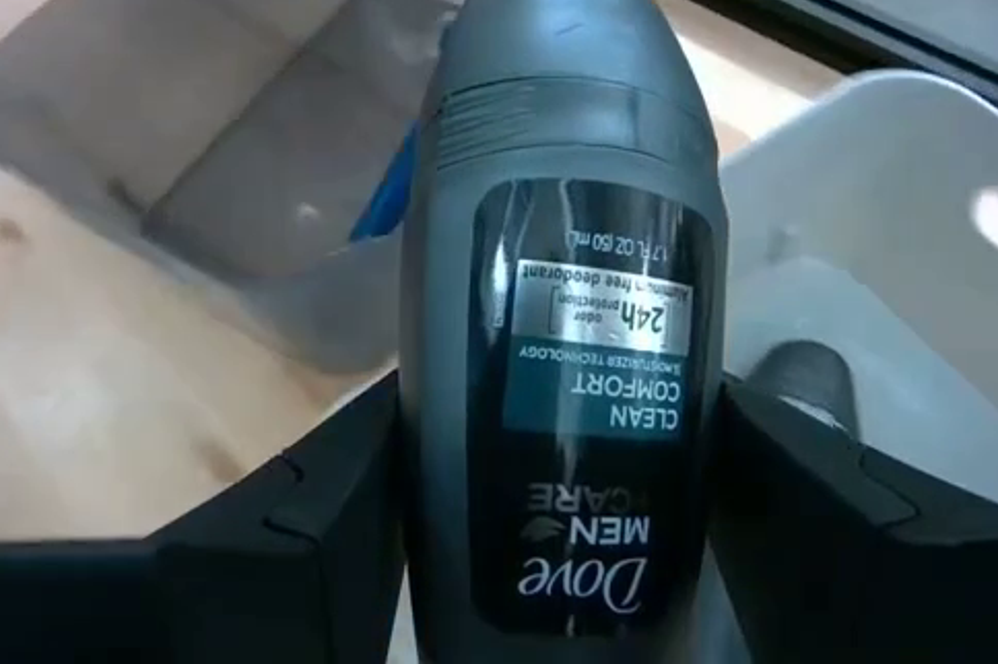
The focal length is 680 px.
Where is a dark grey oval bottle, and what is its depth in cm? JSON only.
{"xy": [566, 238], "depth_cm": 7.7}
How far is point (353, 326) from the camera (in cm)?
24.1
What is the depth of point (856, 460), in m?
0.072
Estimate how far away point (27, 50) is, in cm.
32.4
